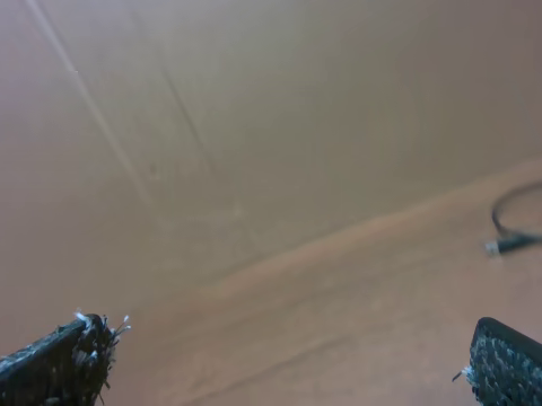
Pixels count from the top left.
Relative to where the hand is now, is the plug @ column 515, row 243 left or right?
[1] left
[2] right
2
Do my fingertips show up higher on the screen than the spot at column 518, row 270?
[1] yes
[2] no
2
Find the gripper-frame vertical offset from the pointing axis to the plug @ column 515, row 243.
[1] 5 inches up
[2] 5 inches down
2
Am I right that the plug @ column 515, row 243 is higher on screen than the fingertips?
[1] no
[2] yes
2
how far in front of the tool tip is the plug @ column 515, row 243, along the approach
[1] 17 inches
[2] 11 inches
2
